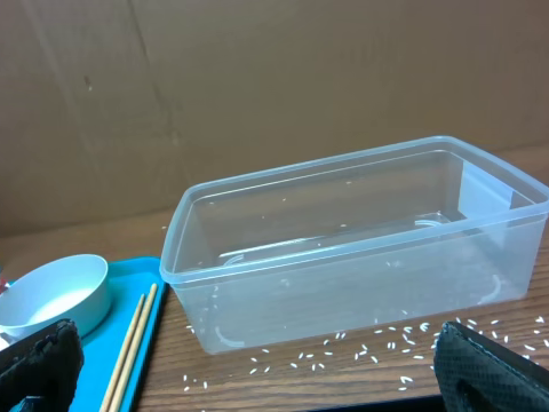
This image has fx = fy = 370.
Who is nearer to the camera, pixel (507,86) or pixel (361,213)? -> pixel (361,213)
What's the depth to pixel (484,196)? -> approx. 380 mm
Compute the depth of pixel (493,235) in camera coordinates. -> approx. 290 mm
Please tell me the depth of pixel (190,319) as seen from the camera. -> approx. 310 mm
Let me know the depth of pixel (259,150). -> approx. 610 mm
